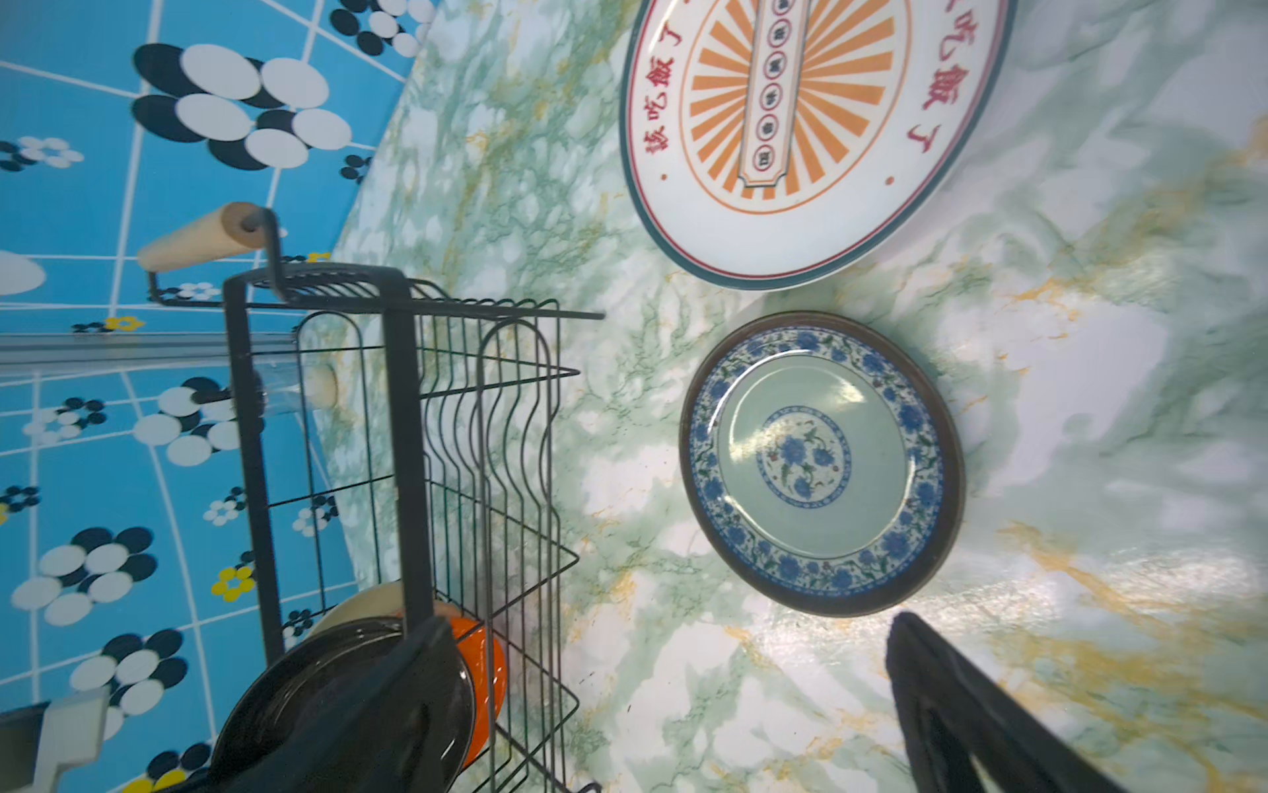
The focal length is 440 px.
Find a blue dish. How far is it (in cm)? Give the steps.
Location: (821, 444)
Edges: (726, 560), (918, 368)
Size in pixels = sqrt((918 - 726)**2 + (560 - 368)**2) = 272 px
Actual size ~ 14.7 cm
Depth = focal length * actual size / size in pixels = 440 * 14.7 / 272 = 23.8 cm
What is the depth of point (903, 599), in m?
0.209
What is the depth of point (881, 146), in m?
0.185
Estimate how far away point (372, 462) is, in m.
0.626
